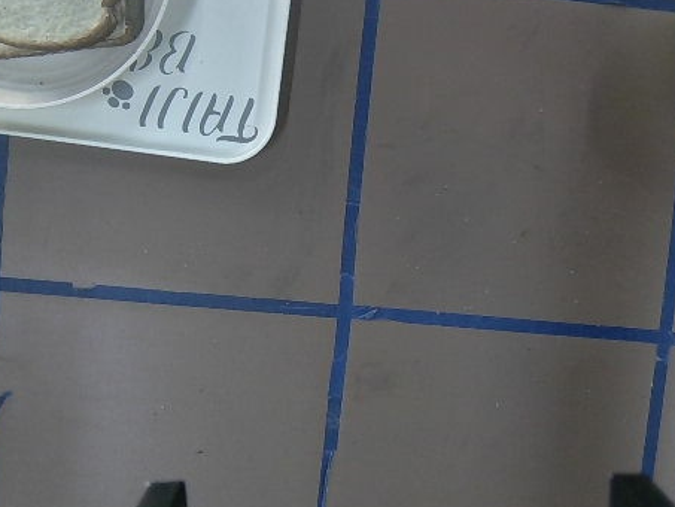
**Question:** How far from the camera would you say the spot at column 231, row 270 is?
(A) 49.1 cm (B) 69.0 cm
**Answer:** A

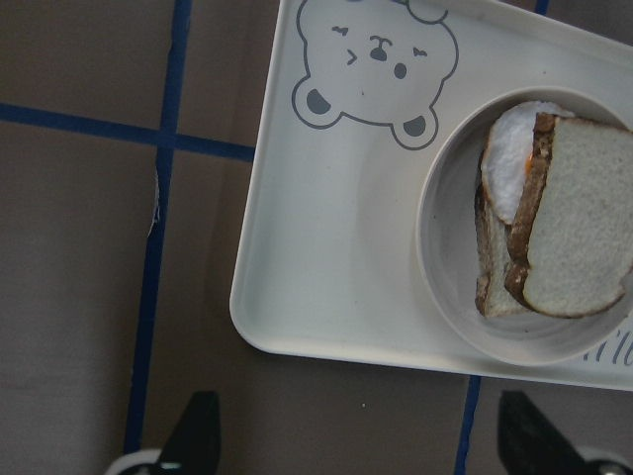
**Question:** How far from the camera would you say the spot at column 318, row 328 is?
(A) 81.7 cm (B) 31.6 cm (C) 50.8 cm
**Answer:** B

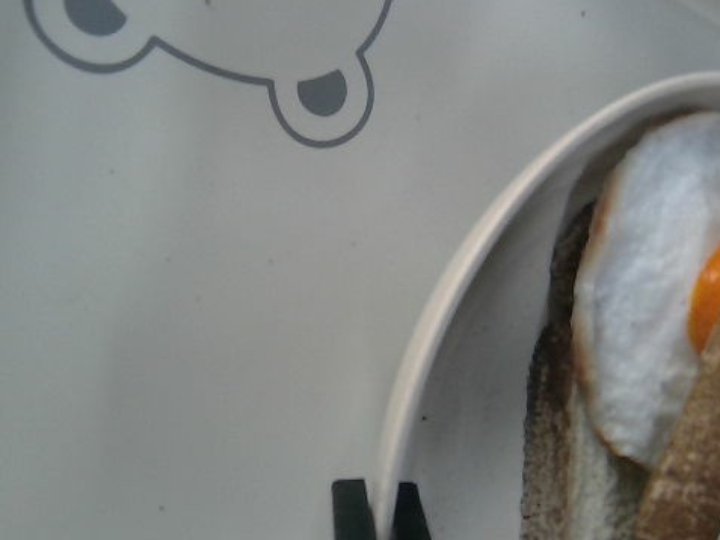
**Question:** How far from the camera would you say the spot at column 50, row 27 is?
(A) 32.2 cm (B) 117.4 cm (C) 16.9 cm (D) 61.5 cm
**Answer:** C

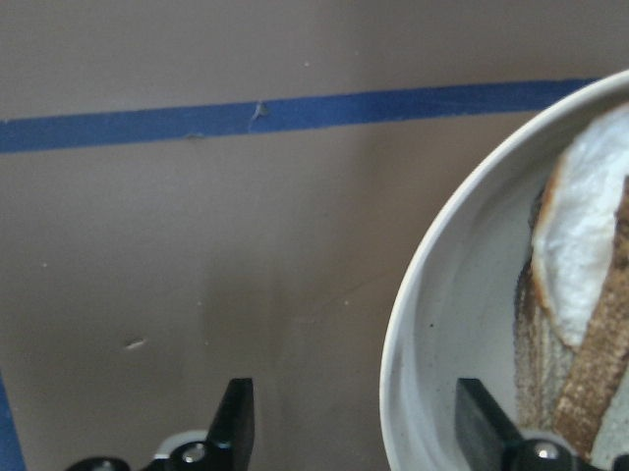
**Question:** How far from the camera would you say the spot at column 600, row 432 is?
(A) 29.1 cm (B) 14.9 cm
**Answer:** B

